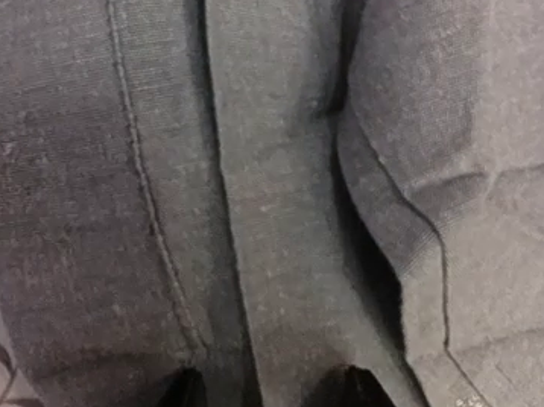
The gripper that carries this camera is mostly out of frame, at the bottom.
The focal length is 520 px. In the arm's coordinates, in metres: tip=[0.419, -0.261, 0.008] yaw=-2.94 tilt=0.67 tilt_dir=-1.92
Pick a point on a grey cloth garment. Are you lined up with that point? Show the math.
Grey cloth garment: at (254, 2)
Going straight down, the gripper lands at: (274, 390)
Offset right in the image ≈ -0.004 m
Offset up in the image ≈ 0.077 m
Image right, in the arm's axes = (cos(yaw), sin(yaw)) = (cos(-2.94), sin(-2.94)) = (-0.980, -0.200)
Image up, in the arm's axes = (-sin(yaw), cos(yaw)) = (0.200, -0.980)
Move = offset right · image right + offset up · image up = -0.004 · (-0.980, -0.200) + 0.077 · (0.200, -0.980) = (0.019, -0.075) m
Goal = tip + move = (0.419, -0.261) + (0.019, -0.075) = (0.438, -0.336) m
Distance to move = √(0.019² + (-0.075)²) = 0.077 m
Lined up (within 0.02 m)? 0.077 ≥ 0.02, so no
